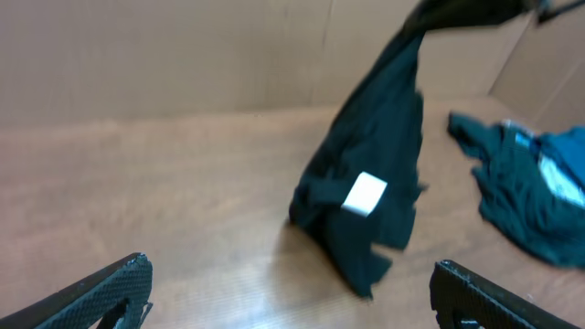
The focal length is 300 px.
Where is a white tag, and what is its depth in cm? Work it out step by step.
Position in the image: (368, 187)
Edges: (354, 212), (375, 177)
Apparent size = sqrt((375 - 354)^2 + (212 - 177)^2) = 41 px
Real size: about 4.8 cm
Distance from the camera = focal length * real size / apparent size = 300 * 4.8 / 41 = 35.1 cm
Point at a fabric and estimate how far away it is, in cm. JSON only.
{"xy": [539, 220], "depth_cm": 53.5}
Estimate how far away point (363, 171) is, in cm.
34.6
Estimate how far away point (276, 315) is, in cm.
38.3
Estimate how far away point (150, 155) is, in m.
0.550
